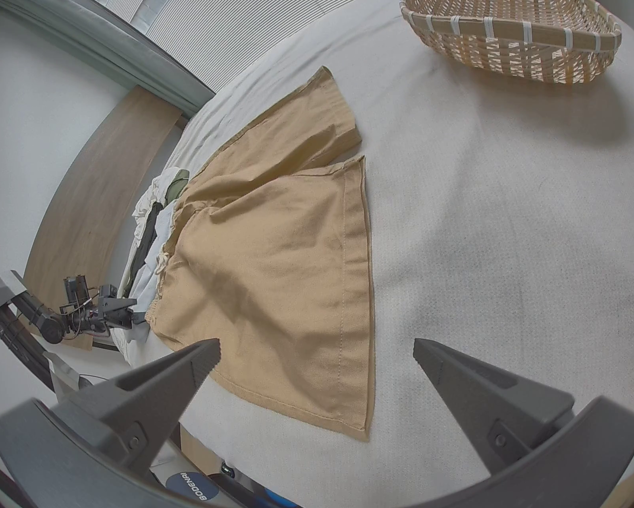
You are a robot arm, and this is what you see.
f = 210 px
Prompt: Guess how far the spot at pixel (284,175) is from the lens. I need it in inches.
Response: 9.5 inches

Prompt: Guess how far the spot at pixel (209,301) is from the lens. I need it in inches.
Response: 11.0 inches

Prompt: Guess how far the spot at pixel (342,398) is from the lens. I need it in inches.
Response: 5.2 inches

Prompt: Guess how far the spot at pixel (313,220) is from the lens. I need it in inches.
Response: 7.6 inches

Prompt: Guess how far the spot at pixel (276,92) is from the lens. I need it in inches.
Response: 15.4 inches

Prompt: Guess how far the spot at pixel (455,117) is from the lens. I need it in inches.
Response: 5.7 inches

